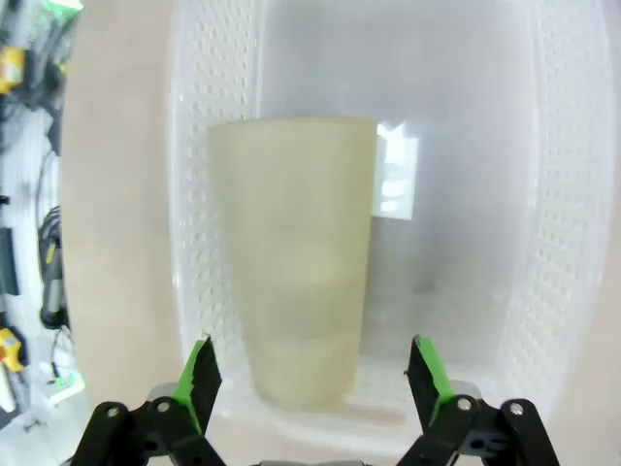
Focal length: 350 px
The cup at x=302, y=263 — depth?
About 0.158 metres.
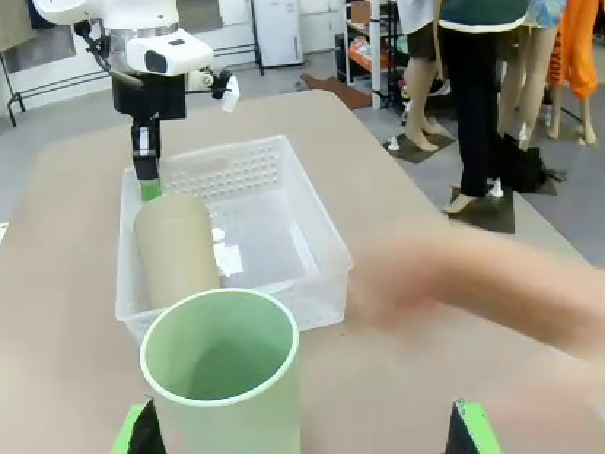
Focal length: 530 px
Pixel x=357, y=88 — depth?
About 3.372 metres.
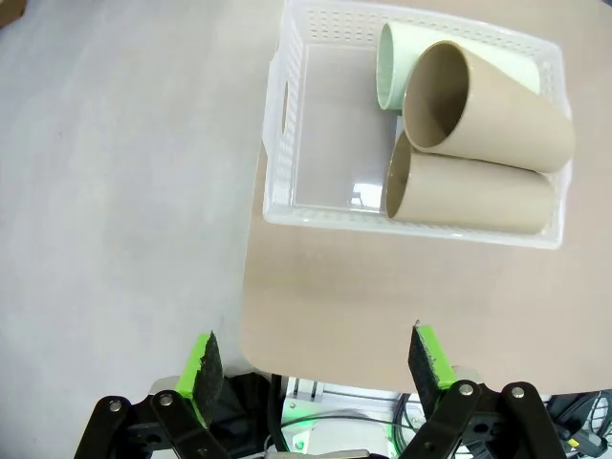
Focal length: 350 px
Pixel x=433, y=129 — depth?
About 0.271 metres.
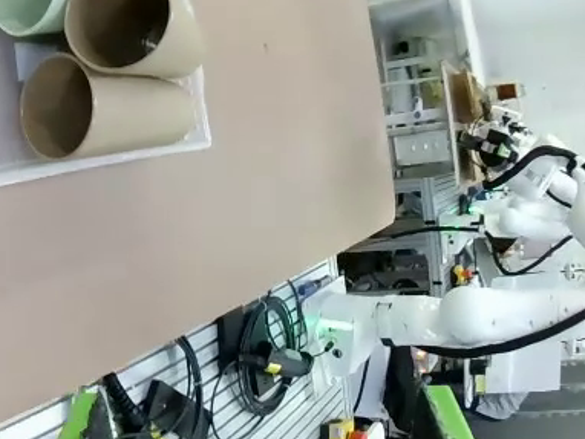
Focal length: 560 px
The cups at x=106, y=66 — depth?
About 0.393 metres.
